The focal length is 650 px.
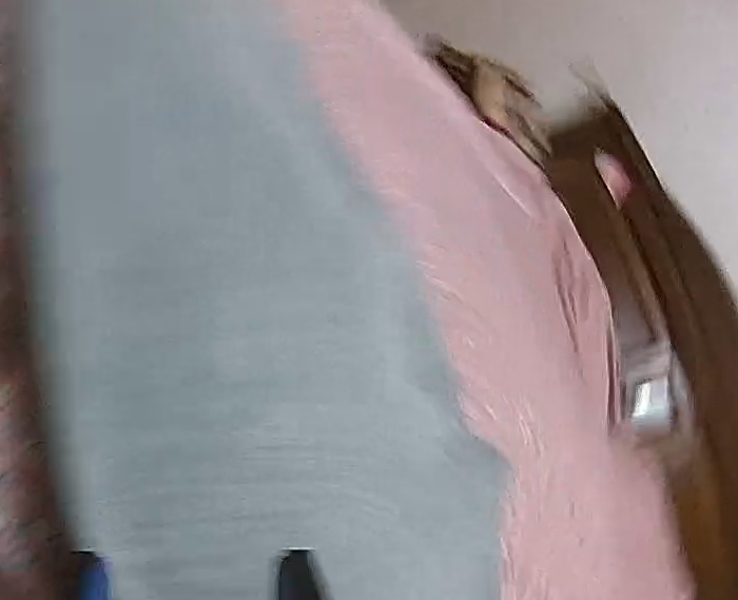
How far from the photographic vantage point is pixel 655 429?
245.1 centimetres

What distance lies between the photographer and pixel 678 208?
260.2 centimetres

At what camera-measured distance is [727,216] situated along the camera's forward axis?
253.8cm

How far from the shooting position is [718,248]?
253.5 centimetres

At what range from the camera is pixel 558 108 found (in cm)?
287.7

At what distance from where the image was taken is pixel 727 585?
220.8 centimetres

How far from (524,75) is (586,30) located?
0.421 meters

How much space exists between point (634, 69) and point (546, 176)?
0.748 metres

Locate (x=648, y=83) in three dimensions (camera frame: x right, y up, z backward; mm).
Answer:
(1362, 1034, -2733)

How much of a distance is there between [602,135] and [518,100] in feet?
1.371

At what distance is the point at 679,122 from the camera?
2663mm

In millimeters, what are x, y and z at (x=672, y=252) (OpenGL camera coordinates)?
(1322, 246, -2572)

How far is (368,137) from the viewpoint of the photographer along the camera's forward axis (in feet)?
2.550

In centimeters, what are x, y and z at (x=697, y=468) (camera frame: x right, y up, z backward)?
(139.4, -60.4, -235.9)

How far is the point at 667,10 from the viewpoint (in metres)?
2.729
